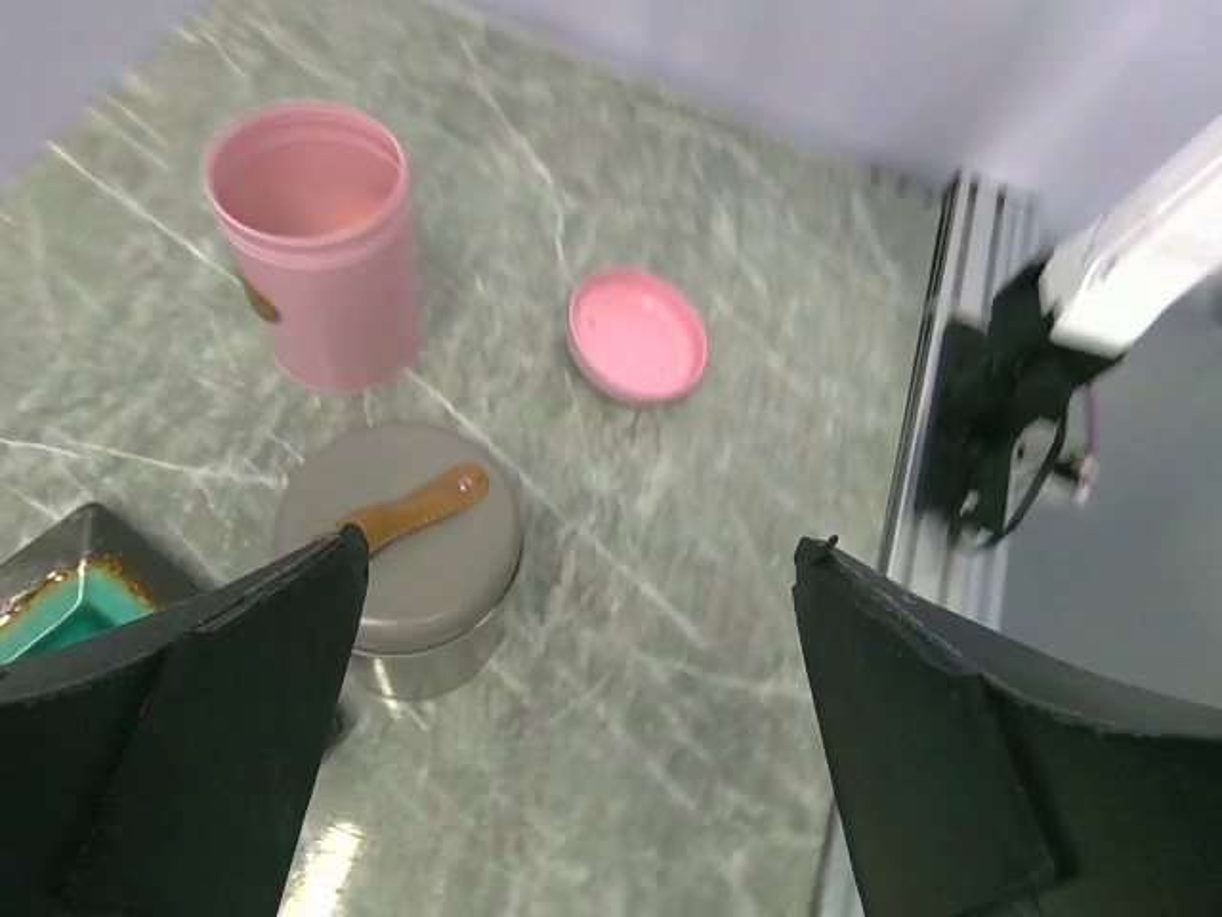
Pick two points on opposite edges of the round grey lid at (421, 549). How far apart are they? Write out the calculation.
Real size ≈ 10.4 cm
Edges: (333, 441), (479, 621)
Size in the image = √((479 - 333)² + (621 - 441)²) = 232 px
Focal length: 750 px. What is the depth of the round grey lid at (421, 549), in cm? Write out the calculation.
Distance = focal length × real size / size in the image = 750 × 10.4 / 232 = 33.6 cm
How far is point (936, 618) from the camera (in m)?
0.101
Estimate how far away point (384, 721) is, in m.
0.439
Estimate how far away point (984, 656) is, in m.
0.088
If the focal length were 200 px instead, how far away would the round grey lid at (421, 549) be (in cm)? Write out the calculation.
Distance = focal length × real size / size in the image = 200 × 10.4 / 232 = 9.0 cm
